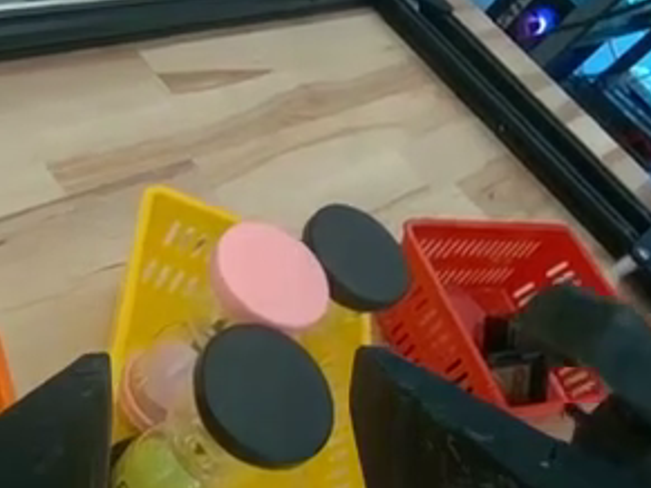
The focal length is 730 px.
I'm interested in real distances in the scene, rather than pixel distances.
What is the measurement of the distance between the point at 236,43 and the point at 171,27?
0.059 m

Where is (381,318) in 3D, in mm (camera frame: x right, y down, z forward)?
(30, 42, 423)

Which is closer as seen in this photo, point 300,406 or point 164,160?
point 300,406

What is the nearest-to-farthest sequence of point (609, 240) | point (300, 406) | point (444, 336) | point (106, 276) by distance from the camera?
1. point (300, 406)
2. point (106, 276)
3. point (444, 336)
4. point (609, 240)

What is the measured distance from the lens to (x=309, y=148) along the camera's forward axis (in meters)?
0.497

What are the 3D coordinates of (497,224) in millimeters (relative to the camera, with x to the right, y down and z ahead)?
(97, -11, 449)

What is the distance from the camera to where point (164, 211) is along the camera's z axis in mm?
309

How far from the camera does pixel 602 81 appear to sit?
2819 millimetres

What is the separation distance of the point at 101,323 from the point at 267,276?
0.111 metres

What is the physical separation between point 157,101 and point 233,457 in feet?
0.919

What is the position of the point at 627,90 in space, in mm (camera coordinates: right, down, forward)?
(1069, -555, 2906)

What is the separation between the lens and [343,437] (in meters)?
0.305

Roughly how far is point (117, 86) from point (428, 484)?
38.6 centimetres

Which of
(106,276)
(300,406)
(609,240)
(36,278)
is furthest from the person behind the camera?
(609,240)

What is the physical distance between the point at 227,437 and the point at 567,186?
1.660 feet

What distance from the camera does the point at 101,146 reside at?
386 millimetres

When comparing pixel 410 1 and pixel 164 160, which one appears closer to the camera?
pixel 164 160

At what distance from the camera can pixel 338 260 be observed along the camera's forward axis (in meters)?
0.274

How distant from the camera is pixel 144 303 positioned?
1.092 feet

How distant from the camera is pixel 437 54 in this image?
0.674 metres

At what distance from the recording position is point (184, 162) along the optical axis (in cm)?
41.7

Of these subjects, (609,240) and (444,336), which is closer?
(444,336)

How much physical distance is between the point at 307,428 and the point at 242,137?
278 millimetres
